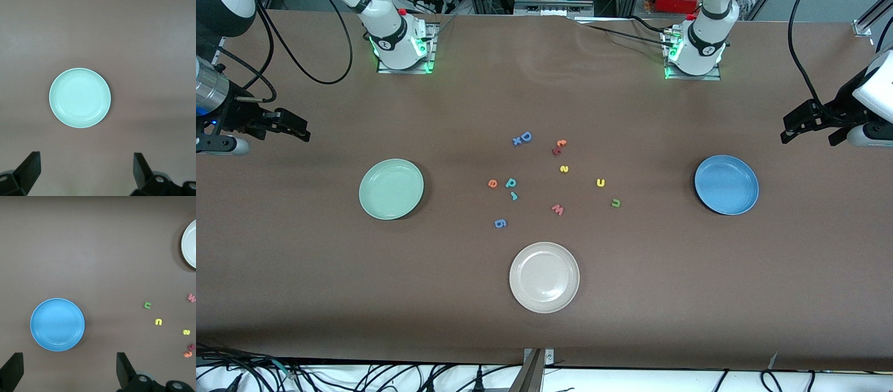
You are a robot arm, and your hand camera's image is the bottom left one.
Relative to the jaws, the side-to-side position of the blue plate near (57, 324) is 8cm left.
The approach depth from the fingertips to the blue plate near (57, 324) is about 42cm.
